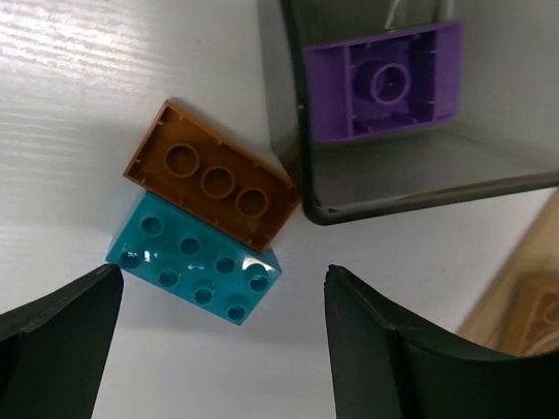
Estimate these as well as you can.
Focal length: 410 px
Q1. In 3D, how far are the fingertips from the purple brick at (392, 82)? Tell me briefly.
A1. About 9.1 cm from the purple brick at (392, 82).

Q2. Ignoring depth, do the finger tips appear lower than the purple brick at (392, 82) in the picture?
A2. Yes.

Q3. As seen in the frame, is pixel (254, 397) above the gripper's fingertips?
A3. No.

